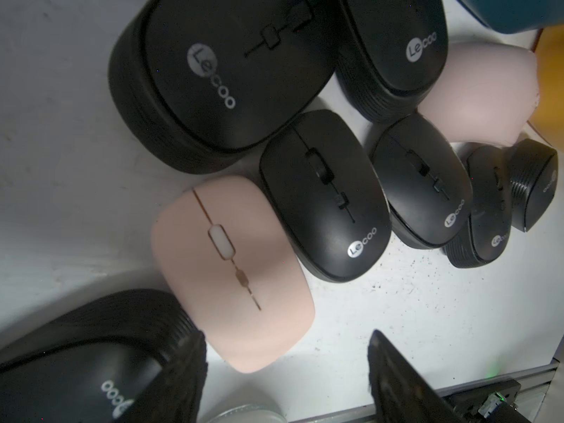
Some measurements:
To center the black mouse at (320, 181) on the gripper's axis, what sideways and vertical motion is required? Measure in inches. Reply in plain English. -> The alignment correction needed for the black mouse at (320, 181) in gripper coordinates is 0.7 in right and 1.8 in up.
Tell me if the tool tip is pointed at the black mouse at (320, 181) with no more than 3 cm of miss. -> no
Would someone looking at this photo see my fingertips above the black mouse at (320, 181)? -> No.
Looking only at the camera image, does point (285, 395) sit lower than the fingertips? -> Yes.
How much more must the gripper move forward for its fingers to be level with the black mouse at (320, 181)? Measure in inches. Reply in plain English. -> The along-axis distance from the fingertips to the black mouse at (320, 181) works out to 1.8 in.
